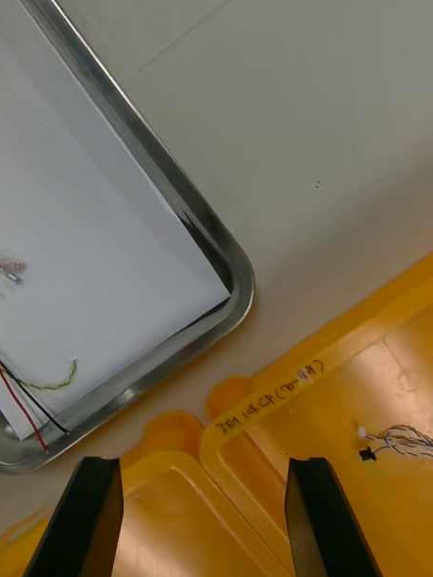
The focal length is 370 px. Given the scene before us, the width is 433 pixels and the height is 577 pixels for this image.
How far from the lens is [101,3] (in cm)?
24.9

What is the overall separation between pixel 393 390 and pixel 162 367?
0.618 ft

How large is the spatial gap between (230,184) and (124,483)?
0.718 feet

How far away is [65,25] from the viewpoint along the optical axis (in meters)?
0.237

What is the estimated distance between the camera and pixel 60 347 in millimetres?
290

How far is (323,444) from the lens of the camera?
1.027ft

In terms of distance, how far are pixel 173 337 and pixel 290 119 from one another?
18.1 cm

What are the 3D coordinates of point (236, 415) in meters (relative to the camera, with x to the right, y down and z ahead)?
(0.012, 0.080, 0.236)

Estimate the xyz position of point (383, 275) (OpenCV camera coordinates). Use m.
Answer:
(0.129, -0.010, 0.290)

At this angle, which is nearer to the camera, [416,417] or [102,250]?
[102,250]

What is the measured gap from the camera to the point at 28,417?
0.297m

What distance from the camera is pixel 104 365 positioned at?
292mm

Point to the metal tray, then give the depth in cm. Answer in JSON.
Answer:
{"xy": [223, 260], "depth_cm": 26.6}

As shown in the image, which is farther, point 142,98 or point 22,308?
point 22,308

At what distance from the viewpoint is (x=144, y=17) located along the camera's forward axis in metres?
0.251

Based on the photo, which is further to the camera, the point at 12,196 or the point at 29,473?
the point at 29,473

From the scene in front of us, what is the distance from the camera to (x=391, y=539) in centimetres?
33.2

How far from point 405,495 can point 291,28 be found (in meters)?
0.381
